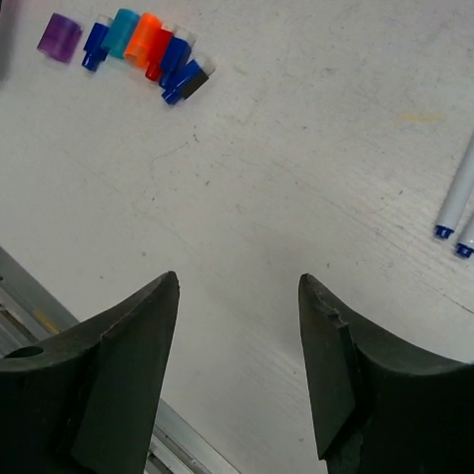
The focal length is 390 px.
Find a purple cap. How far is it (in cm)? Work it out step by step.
Pixel: (61, 35)
Edge pixels: (52, 57), (69, 19)
Apparent span = sqrt((69 - 52)**2 + (57 - 19)**2) = 42 px
Physical span ~ 3.2 cm
Distance from the camera = focal length * physical span / apparent span = 390 * 3.2 / 42 = 29.7 cm
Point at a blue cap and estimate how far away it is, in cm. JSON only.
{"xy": [463, 249], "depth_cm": 20.5}
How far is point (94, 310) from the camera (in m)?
0.277
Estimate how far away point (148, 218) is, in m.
0.271
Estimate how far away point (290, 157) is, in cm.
24.4
